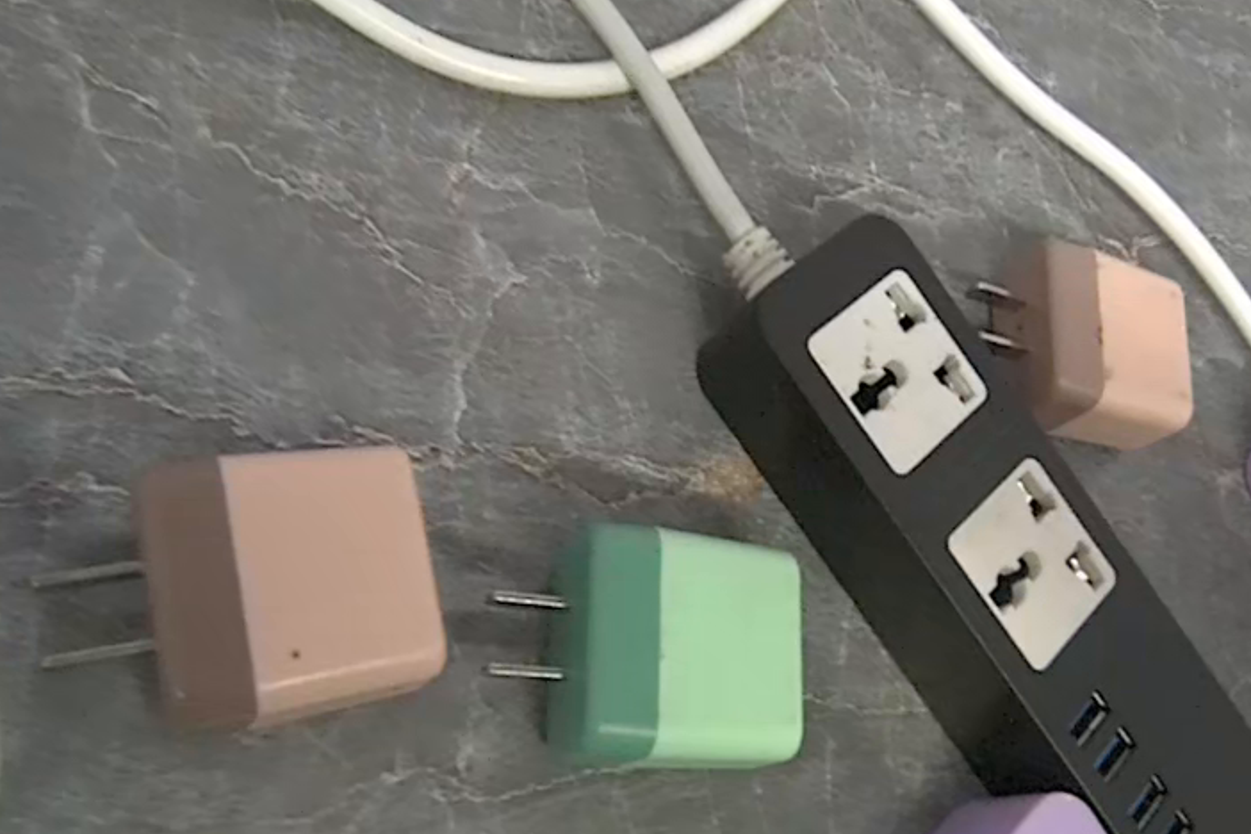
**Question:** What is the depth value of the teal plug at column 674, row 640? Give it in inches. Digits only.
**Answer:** 9.0

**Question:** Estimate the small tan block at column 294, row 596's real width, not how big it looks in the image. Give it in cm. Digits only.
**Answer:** 4.5

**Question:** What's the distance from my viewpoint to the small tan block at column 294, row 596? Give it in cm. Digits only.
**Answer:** 20.1

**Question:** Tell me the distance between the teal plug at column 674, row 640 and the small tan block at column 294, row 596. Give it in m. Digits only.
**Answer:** 0.068

